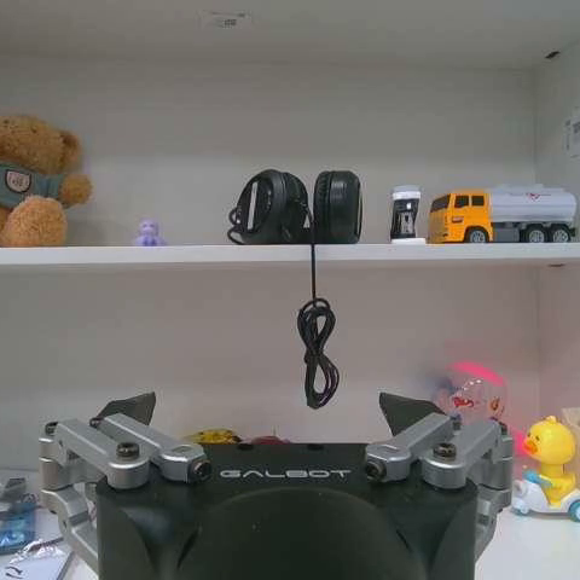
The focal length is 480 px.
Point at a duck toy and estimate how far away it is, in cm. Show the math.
Location: (545, 489)
Edge pixels: (550, 512), (561, 423)
Size in pixels = sqrt((561 - 550)^2 + (512 - 423)^2) = 90 px
Physical size ≈ 11.0 cm
Depth = focal length * physical size / size in pixels = 480 * 11.0 / 90 = 58.7 cm
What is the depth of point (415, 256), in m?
0.55
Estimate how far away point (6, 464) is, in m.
0.73
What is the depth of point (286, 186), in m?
0.55
